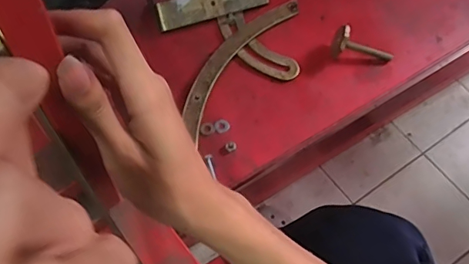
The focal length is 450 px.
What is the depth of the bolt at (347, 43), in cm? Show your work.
Opposite edges: (339, 28), (388, 62)
Physical span ≈ 6.2 cm
Apparent span = √((388 - 339)² + (62 - 28)²) = 60 px
Distance from the camera = focal length × physical span / apparent span = 450 × 6.2 / 60 = 46.5 cm
